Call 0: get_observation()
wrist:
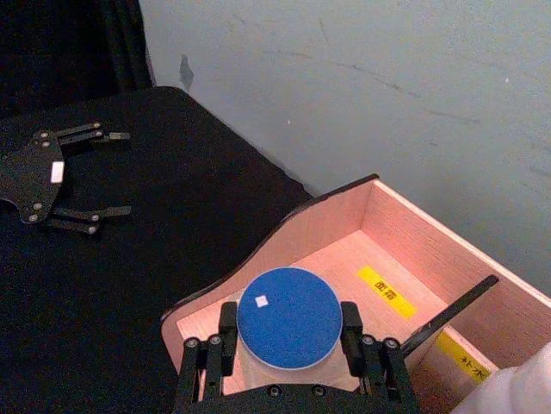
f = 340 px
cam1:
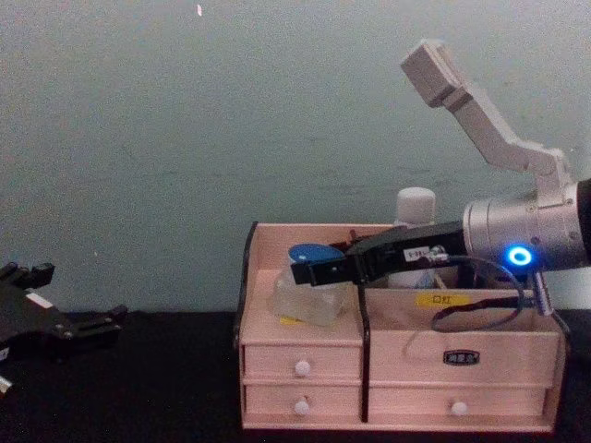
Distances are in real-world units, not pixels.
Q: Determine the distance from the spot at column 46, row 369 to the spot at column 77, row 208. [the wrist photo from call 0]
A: approx. 21.6 cm
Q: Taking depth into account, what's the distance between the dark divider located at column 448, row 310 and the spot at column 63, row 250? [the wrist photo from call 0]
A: approx. 39.4 cm
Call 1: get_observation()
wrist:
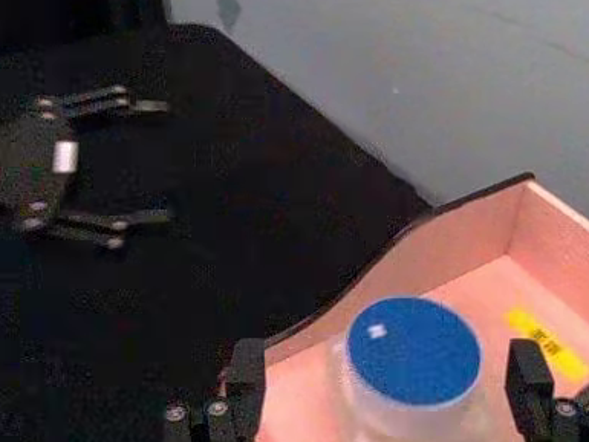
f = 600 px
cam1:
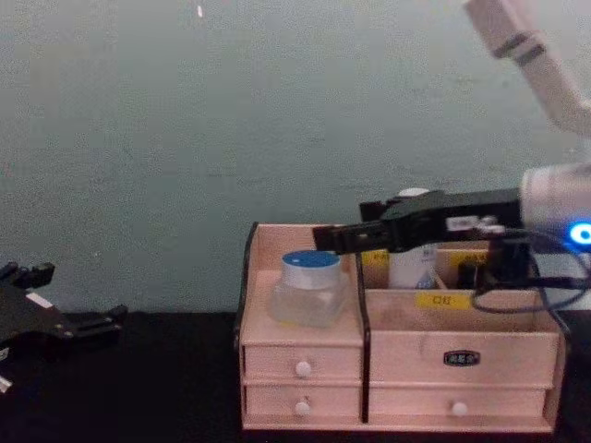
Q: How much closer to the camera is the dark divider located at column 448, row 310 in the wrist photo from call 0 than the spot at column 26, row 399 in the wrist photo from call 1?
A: 20.2 cm
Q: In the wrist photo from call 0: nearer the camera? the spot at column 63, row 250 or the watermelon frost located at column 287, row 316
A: the watermelon frost located at column 287, row 316
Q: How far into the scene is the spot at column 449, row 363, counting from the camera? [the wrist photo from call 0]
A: approx. 18.9 cm
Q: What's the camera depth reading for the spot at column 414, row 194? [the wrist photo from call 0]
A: approx. 33.9 cm
